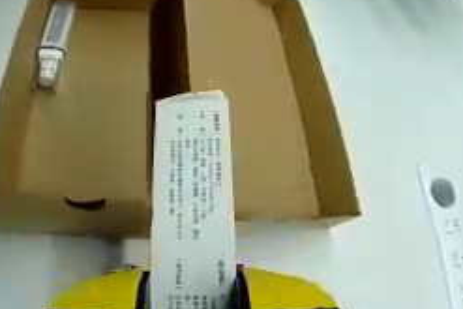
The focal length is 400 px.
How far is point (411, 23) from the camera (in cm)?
59.0
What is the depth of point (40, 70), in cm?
38.6
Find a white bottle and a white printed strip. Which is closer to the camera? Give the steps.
White bottle: at (51, 51), depth ≈ 39.3 cm
White printed strip: at (194, 238), depth ≈ 11.9 cm
Comparison: 11.9 < 39.3
Closer to the camera: white printed strip
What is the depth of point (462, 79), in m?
0.53
